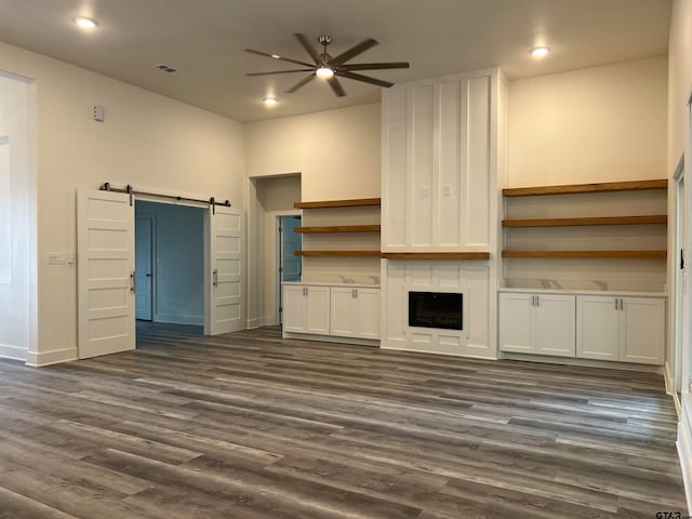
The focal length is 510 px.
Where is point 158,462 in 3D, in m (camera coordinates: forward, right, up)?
(3.10, -1.15, -1.24)

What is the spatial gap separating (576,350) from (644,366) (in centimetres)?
69

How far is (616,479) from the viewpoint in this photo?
284cm

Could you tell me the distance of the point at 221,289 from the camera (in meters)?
8.40

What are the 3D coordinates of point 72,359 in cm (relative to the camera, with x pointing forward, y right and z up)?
(619, -334, -122)

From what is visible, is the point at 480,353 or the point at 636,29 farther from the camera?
the point at 480,353

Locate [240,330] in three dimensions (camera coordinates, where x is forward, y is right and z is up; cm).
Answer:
(874, -182, -122)

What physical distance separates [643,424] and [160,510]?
3.40 metres

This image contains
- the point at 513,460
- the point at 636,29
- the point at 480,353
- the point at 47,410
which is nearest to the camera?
the point at 513,460

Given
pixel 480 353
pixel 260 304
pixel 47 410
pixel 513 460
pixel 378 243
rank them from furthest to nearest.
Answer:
pixel 260 304
pixel 378 243
pixel 480 353
pixel 47 410
pixel 513 460

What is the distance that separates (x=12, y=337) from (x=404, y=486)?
221 inches

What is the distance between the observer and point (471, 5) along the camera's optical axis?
475 cm

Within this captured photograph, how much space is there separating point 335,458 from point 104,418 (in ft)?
6.52

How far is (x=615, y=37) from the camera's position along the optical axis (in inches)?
212

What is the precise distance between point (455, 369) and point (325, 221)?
11.6 ft

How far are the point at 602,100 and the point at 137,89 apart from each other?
617cm

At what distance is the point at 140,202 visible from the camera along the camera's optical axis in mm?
10164

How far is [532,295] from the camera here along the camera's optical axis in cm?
604

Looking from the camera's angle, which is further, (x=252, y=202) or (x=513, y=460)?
(x=252, y=202)

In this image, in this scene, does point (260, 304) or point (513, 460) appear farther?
point (260, 304)

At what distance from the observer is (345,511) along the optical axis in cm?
249

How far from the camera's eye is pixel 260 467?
3.02m

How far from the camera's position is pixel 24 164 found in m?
5.96
